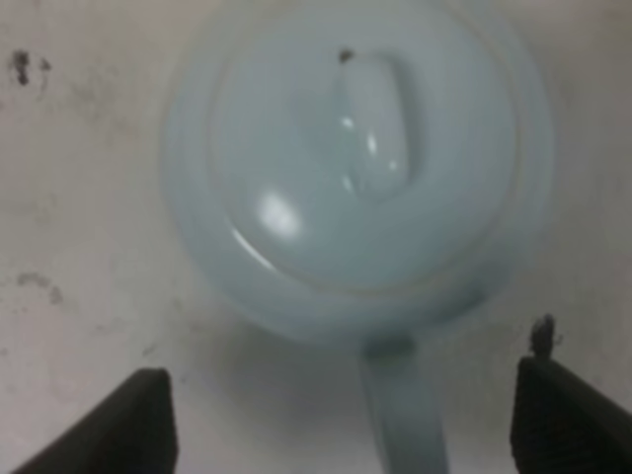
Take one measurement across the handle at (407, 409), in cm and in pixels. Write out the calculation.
Actual size ≈ 1.7 cm
Edge pixels: (372, 418), (434, 404)
Size in pixels = √((434 − 372)² + (418 − 404)²) = 64 px
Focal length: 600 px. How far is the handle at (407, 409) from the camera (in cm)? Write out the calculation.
Distance = focal length × actual size ÷ size in pixels = 600 × 1.7 ÷ 64 = 15.9 cm
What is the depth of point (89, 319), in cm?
16.3
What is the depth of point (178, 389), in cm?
16.4
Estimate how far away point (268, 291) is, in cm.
15.6
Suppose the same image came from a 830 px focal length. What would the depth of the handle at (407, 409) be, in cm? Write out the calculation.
Distance = focal length × actual size ÷ size in pixels = 830 × 1.7 ÷ 64 = 22.0 cm
